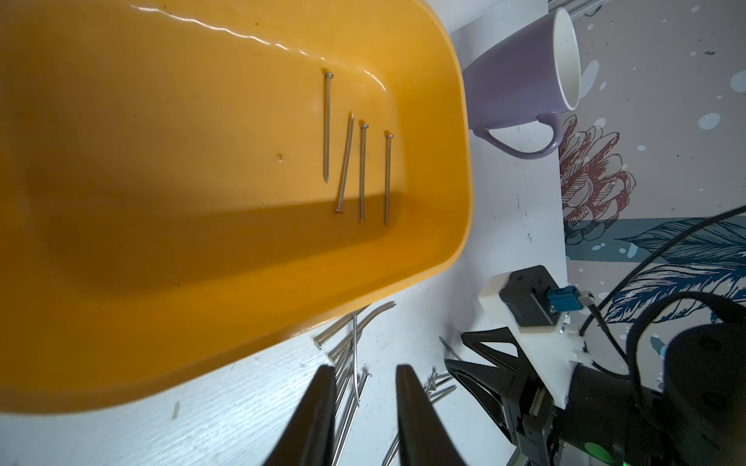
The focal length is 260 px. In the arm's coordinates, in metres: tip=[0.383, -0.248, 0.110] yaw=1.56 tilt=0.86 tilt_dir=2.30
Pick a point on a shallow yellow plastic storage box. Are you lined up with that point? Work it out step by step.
Shallow yellow plastic storage box: at (180, 249)
Going straight down, the gripper lands at: (273, 320)
Offset right in the picture ≈ -0.050 m
Offset up in the picture ≈ 0.043 m
Picture right, in the arm's axes = (cos(yaw), sin(yaw)) = (cos(1.56), sin(1.56)) = (0.011, 1.000)
Picture up, in the arm's axes = (-sin(yaw), cos(yaw)) = (-1.000, 0.011)
Move = offset right × picture right + offset up × picture up = -0.050 × (0.011, 1.000) + 0.043 × (-1.000, 0.011) = (-0.044, -0.050) m
Goal = tip + move = (0.383, -0.248) + (-0.044, -0.050) = (0.339, -0.298) m
Distance to move = √((-0.044)² + (-0.050)²) = 0.067 m
Lined up (within 0.02 m)? 0.067 ≥ 0.02, so no
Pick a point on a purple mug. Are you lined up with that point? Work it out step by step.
Purple mug: at (522, 81)
Going straight down, the gripper lands at: (273, 320)
Offset right in the picture ≈ 0.188 m
Offset up in the picture ≈ 0.182 m
Picture right, in the arm's axes = (cos(yaw), sin(yaw)) = (cos(1.56), sin(1.56)) = (0.011, 1.000)
Picture up, in the arm's axes = (-sin(yaw), cos(yaw)) = (-1.000, 0.011)
Move = offset right × picture right + offset up × picture up = 0.188 × (0.011, 1.000) + 0.182 × (-1.000, 0.011) = (-0.180, 0.190) m
Goal = tip + move = (0.383, -0.248) + (-0.180, 0.190) = (0.203, -0.058) m
Distance to move = √((-0.180)² + 0.190²) = 0.262 m
Lined up (within 0.02 m)? 0.262 ≥ 0.02, so no
